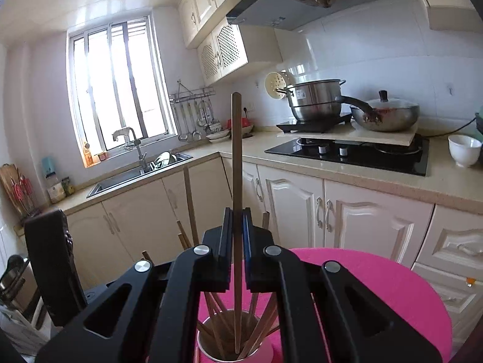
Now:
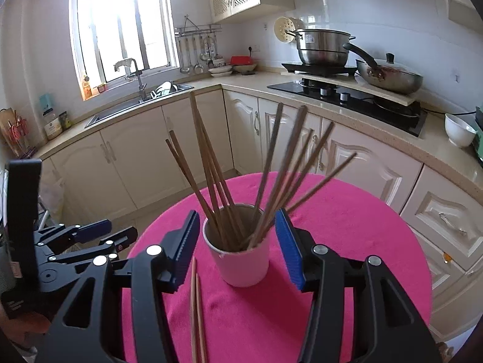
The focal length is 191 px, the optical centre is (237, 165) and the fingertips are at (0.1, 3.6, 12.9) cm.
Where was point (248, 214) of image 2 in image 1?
[244, 318]
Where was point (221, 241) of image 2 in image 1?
[217, 344]
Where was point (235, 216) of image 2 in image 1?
[230, 321]
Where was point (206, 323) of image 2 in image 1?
out of view
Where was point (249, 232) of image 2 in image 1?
[244, 338]
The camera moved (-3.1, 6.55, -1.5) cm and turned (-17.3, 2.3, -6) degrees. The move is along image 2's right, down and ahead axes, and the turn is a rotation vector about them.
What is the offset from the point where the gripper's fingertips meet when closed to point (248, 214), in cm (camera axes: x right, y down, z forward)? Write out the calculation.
Same point in image 1: (244, 318)
Lens distortion: too large to triangulate
Depth: about 24.3 cm
Right of the camera: about 1.4 cm
Down from the camera: about 6.5 cm
Offset = (right, down, depth) - fingertips = (1.4, 6.5, 24.3) - (0.1, 3.6, 12.9) = (1.3, 2.9, 11.4) cm
Would the fingertips close on that exact spot? no
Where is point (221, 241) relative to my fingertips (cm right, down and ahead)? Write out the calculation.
Same point in image 1: (217, 344)
Lens distortion: too large to triangulate
Depth: about 22.9 cm
Right of the camera: about -2.1 cm
Down from the camera: about 9.7 cm
Offset = (right, down, depth) - fingertips = (-2.1, 9.7, 22.9) - (0.1, 3.6, 12.9) = (-2.2, 6.1, 10.0) cm
Would the fingertips close on that exact spot? no
